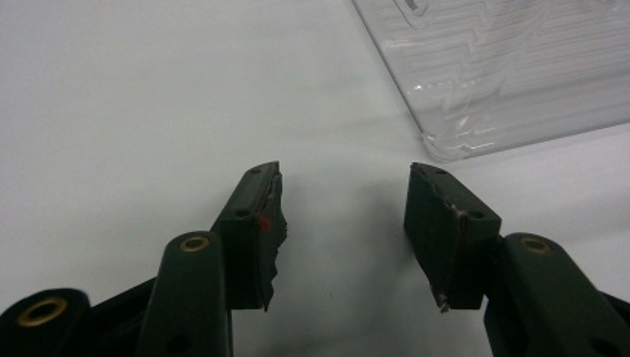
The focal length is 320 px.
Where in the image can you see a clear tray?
(511, 76)

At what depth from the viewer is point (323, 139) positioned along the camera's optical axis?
0.13 meters

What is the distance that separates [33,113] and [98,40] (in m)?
0.05

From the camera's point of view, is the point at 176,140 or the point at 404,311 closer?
the point at 404,311

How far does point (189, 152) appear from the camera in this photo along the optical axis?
0.424ft

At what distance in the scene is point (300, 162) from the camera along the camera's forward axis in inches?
4.93

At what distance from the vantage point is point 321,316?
0.324ft

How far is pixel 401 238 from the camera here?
109mm

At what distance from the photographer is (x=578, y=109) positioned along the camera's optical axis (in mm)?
131

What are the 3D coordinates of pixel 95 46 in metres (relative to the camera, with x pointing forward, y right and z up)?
(0.162, -0.111, 0.067)

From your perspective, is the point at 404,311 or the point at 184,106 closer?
the point at 404,311

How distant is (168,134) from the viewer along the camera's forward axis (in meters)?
0.13

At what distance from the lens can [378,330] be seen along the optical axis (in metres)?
0.10

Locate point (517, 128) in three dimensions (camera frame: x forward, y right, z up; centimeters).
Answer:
(12.9, 8.1, 2.0)

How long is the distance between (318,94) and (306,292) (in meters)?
0.08

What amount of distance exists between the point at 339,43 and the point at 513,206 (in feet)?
0.34

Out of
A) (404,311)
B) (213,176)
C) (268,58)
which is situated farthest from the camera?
(268,58)

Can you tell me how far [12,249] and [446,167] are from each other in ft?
0.52
